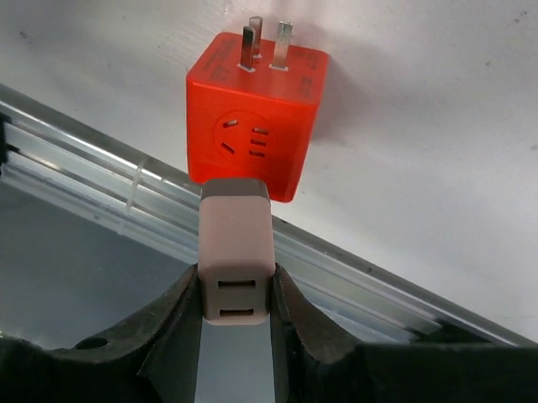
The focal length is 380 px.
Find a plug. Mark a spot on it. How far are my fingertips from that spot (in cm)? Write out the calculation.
Where the fingertips would meet: at (237, 273), depth ≈ 14.9 cm
Plug: at (255, 90), depth ≈ 15.9 cm
Ahead = object depth − fingertip depth = 15.9 − 14.9 = 1.0 cm
Right of the fingertips ≈ 0.7 cm
Down from the fingertips ≈ -7.7 cm
Straight-line distance = √(ahead² + right² + down²) = √(1.0² + 0.7² + (-7.7)²) = 7.8 cm
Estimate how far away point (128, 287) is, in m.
0.413
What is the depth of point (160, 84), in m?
0.230
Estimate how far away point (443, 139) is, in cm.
21.6
